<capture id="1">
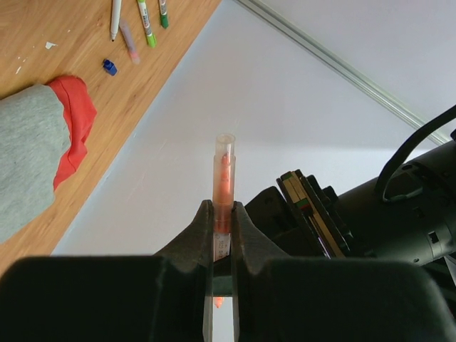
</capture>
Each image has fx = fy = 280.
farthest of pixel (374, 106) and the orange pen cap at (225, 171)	pixel (374, 106)
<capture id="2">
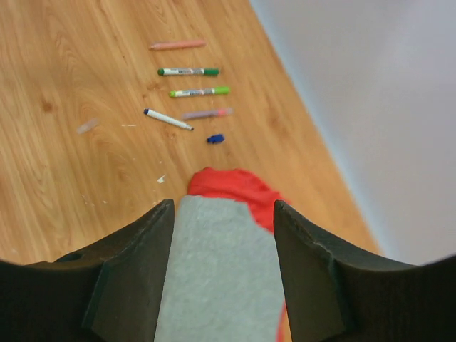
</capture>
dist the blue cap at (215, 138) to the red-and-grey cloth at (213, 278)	23.5 centimeters
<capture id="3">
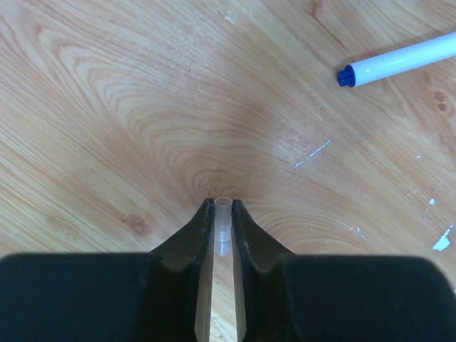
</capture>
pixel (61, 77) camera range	13.1 centimeters
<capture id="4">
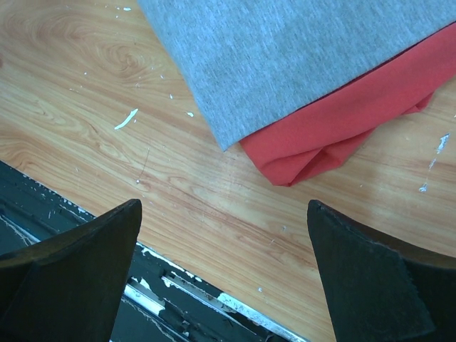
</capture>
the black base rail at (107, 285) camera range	10.7 centimeters
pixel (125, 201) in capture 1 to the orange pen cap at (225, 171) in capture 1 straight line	71.3 centimeters
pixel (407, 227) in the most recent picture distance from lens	19.4 centimeters
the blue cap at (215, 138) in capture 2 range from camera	48.8 centimeters
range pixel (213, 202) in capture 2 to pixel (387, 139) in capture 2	47.4 centimeters
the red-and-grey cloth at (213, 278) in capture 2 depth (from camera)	35.5 centimeters
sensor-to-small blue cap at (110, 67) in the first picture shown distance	41.1 centimeters
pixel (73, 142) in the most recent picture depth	30.0 centimeters
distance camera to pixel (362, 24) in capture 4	16.4 centimeters
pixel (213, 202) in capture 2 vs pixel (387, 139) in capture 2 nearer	pixel (213, 202) in capture 2
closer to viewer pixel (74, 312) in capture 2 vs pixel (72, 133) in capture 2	pixel (74, 312) in capture 2
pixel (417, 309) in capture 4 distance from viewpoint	6.5 centimeters
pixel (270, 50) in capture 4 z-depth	18.6 centimeters
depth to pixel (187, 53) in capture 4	20.9 centimeters
